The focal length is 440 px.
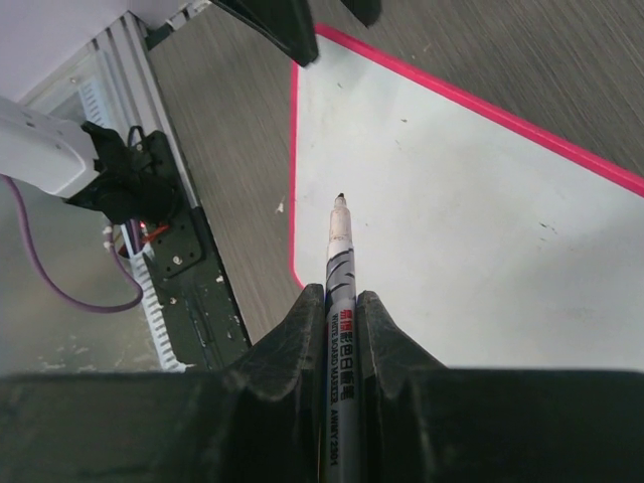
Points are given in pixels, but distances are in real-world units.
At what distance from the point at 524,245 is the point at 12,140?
411mm

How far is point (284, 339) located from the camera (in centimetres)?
9.9

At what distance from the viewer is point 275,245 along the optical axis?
52.5cm

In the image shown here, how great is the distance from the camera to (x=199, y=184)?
58.3 cm

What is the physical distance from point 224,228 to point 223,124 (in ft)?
0.457

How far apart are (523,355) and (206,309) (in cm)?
38.4

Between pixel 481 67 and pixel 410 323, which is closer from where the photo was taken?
pixel 410 323

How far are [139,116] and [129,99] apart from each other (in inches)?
1.43

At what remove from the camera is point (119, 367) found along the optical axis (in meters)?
0.593

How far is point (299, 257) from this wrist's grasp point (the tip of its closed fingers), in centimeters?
29.8

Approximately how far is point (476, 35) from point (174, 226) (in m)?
0.426

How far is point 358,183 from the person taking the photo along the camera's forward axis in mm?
321

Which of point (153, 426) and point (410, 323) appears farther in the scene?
point (410, 323)

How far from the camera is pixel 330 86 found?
11.46 inches

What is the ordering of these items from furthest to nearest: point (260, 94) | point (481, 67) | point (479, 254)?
point (260, 94) → point (481, 67) → point (479, 254)

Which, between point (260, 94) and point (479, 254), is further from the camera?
point (260, 94)

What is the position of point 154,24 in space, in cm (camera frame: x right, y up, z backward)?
(-25.9, 33.7, -69.6)

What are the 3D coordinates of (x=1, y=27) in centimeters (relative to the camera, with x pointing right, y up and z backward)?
(-44.3, 29.7, -63.5)

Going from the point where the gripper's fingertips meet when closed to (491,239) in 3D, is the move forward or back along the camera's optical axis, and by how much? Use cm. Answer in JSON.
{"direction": "forward", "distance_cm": 11.2}

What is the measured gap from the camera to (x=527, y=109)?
0.425m

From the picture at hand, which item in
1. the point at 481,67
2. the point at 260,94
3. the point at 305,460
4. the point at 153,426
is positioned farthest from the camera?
the point at 260,94

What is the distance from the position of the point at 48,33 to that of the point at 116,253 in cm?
34.5

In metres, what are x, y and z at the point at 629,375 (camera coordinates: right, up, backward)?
(0.024, -0.011, -0.033)

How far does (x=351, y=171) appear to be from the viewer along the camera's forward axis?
320 mm

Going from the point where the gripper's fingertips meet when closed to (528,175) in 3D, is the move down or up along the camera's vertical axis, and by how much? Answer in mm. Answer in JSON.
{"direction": "up", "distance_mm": 54}

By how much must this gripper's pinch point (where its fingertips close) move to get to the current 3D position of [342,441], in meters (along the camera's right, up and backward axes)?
(-0.003, -0.023, 0.057)

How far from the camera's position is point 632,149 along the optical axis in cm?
38.2
